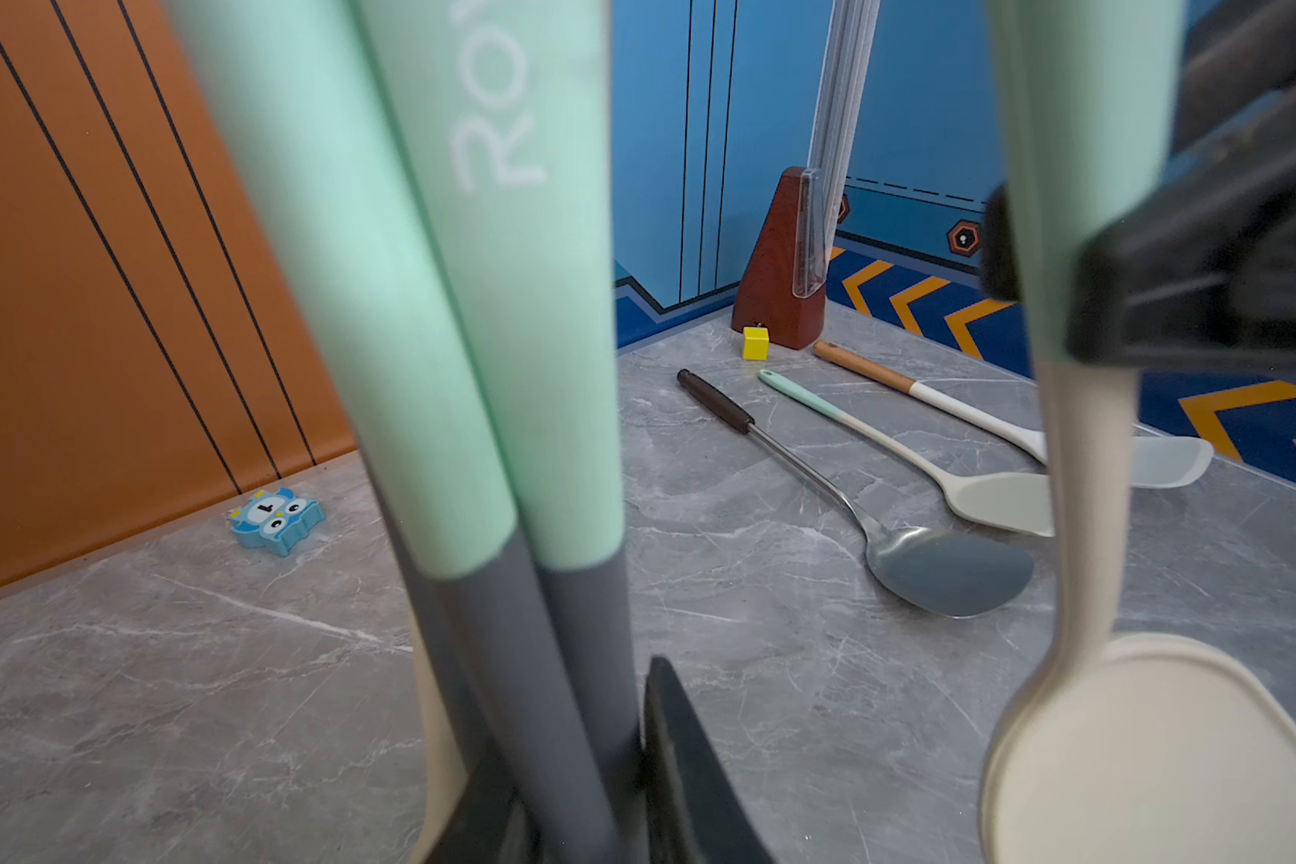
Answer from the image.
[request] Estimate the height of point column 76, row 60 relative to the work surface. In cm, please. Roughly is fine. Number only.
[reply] 34
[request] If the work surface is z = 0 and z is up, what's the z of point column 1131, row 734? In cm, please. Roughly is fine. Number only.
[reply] 19
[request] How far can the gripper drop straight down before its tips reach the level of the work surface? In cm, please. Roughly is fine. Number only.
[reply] 24
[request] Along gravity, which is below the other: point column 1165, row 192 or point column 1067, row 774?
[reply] point column 1067, row 774
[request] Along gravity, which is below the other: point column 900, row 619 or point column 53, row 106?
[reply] point column 900, row 619
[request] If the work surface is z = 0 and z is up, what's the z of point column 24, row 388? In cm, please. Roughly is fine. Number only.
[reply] 13
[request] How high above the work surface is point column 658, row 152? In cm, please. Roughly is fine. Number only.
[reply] 22
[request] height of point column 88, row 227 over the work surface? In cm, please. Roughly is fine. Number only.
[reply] 24
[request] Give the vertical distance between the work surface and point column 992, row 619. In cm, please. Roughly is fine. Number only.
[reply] 0
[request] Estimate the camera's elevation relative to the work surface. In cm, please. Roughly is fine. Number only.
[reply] 33
